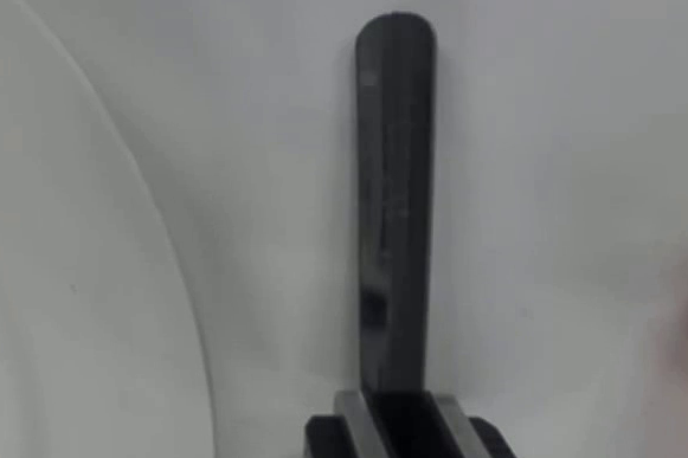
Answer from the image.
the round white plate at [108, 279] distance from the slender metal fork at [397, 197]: 62mm.
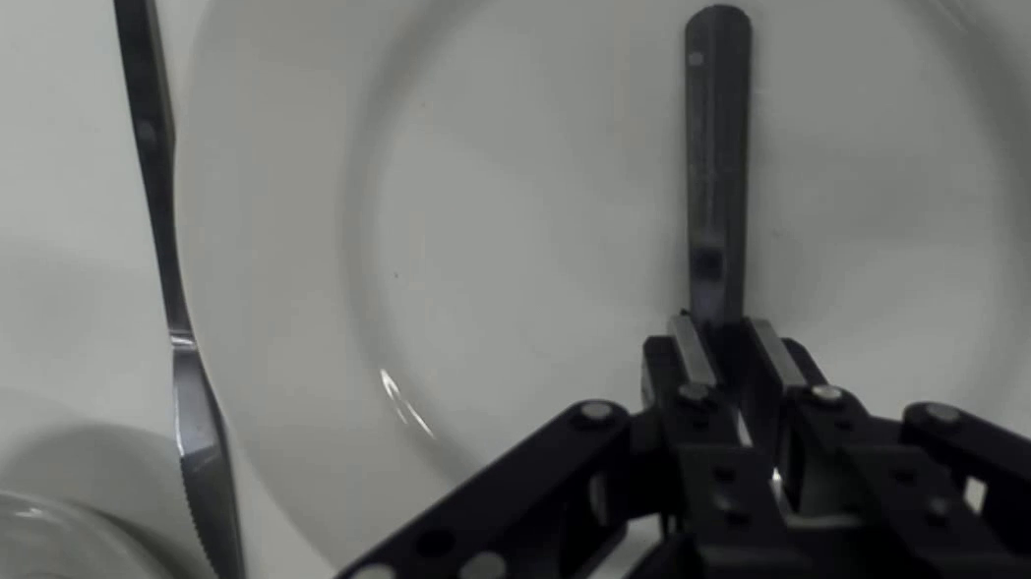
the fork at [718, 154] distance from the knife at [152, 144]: 169mm.
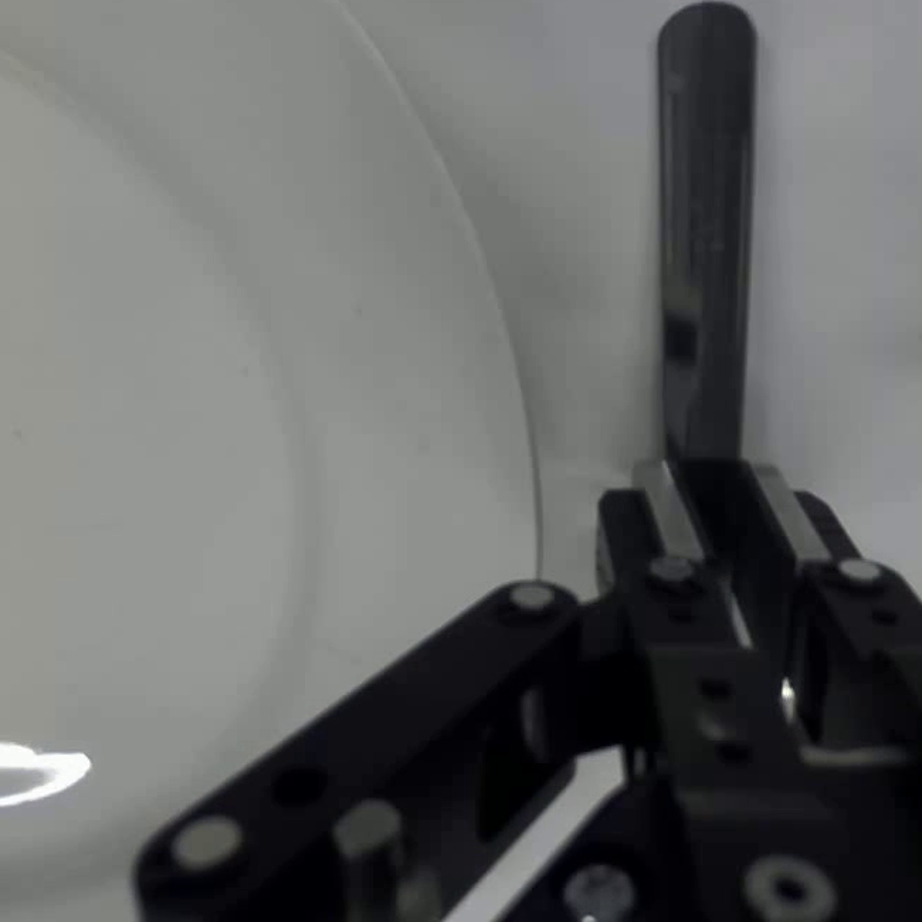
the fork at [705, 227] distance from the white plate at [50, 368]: 124mm.
